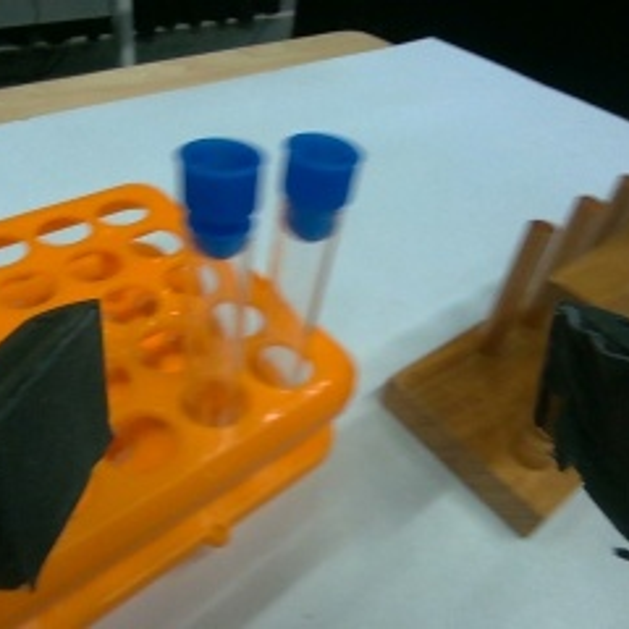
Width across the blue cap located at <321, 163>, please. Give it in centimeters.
Somewhere near 1.3 cm.

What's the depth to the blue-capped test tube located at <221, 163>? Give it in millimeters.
That's 108 mm.

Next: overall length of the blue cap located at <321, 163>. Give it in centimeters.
I make the blue cap located at <321, 163> about 2.2 cm.

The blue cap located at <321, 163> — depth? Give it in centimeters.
Roughly 11.5 cm.

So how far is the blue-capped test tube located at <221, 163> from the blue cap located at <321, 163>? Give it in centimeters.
Around 2.1 cm, point to point.

